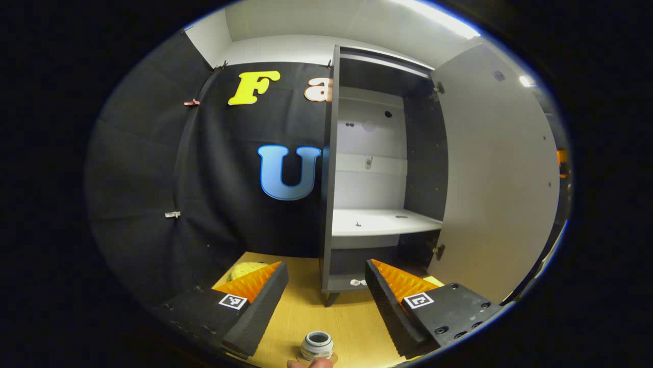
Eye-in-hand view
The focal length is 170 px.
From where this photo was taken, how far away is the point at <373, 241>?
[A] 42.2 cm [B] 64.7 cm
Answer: B
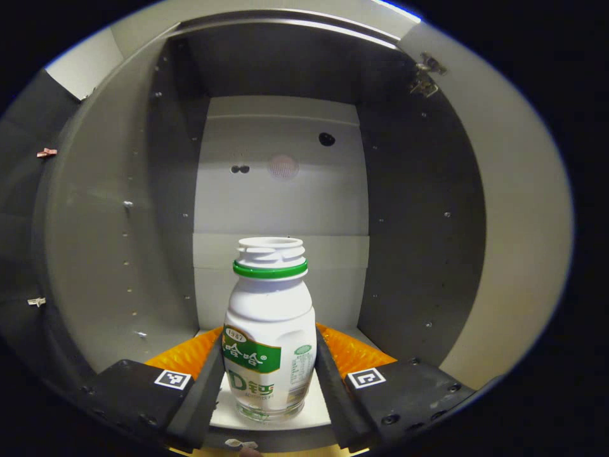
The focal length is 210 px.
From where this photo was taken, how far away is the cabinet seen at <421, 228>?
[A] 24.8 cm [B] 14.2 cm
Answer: A
